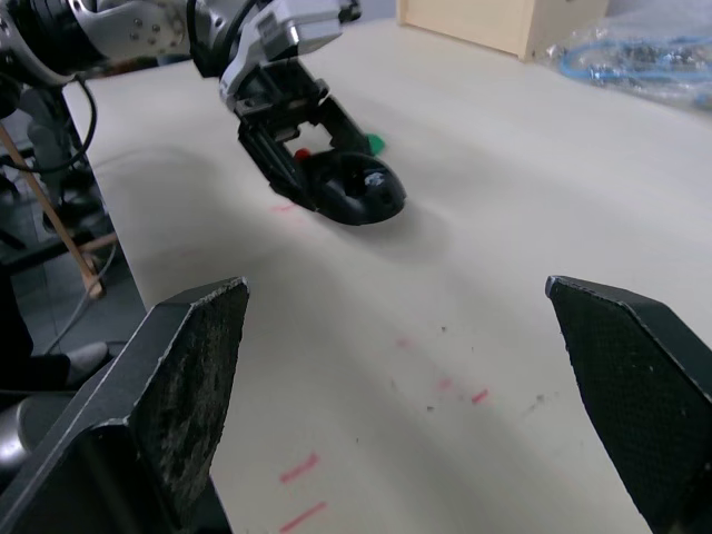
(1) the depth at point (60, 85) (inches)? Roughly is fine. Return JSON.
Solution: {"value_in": 13}
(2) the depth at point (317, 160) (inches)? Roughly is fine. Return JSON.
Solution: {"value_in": 13}
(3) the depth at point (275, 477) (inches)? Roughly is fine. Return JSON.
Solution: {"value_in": 8}
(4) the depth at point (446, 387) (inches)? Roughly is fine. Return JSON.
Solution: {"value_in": 9}
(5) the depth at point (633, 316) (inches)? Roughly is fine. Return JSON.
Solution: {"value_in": 3}
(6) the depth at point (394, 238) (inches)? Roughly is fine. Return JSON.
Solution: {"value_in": 13}
